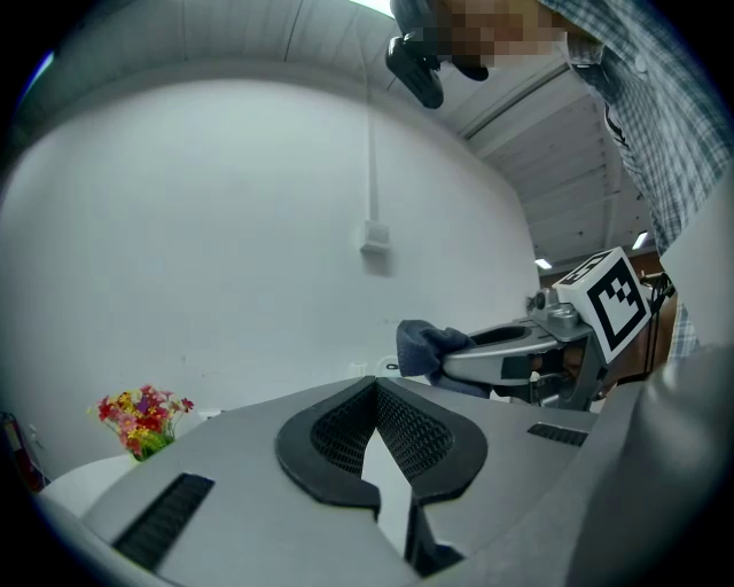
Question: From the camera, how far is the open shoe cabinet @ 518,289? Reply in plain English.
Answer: I can't tell, because I don't see any open shoe cabinet.

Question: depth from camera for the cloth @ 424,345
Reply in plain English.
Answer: It's roughly 137 millimetres from the lens.

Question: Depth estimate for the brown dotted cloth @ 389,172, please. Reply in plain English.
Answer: I'd need a view that shows the brown dotted cloth, and this one doesn't.

